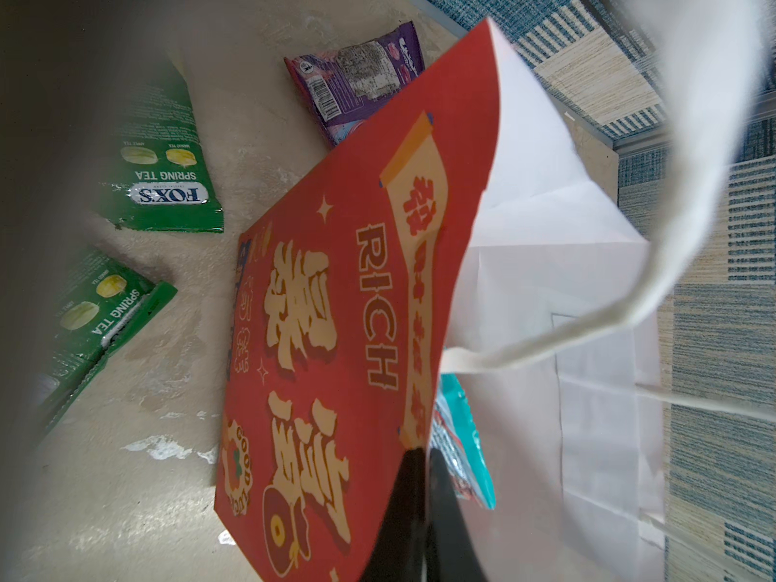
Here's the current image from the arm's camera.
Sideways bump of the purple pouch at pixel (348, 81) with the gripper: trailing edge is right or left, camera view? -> right
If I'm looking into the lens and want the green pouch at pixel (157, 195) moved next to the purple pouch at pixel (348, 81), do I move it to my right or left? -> left
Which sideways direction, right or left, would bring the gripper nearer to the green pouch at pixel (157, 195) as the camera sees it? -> left
